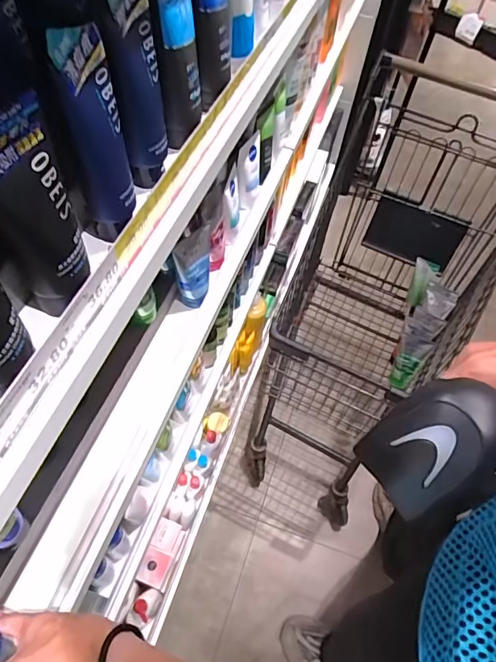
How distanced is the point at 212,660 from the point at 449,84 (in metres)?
1.499

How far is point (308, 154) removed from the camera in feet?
6.090

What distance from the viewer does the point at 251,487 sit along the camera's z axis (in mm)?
1372

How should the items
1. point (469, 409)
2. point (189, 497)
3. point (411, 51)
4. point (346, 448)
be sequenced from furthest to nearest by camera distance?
point (411, 51) → point (346, 448) → point (189, 497) → point (469, 409)

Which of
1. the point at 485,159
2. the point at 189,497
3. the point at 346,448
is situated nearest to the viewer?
the point at 485,159

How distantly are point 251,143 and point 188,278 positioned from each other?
12.00 inches

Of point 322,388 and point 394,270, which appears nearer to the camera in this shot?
point 322,388

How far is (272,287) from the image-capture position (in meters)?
1.476

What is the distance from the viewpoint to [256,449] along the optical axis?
4.298 feet

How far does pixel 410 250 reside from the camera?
1183mm

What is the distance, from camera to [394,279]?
1.294 metres

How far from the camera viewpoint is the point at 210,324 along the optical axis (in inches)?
38.14

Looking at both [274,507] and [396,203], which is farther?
[274,507]

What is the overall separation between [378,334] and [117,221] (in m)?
0.948

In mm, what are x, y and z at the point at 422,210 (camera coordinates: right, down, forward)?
(438, -302, 1150)

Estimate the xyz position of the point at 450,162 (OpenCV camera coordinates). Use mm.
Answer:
(459, -382, 1037)

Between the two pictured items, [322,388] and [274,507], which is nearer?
[322,388]

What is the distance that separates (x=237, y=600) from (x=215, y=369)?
0.644 metres

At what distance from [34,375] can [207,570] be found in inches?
43.63

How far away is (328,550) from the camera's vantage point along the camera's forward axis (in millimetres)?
1294

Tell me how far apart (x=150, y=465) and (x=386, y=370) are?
61.2 centimetres

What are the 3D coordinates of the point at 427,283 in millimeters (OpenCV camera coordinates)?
(467, -123, 1194)

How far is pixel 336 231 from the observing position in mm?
2350
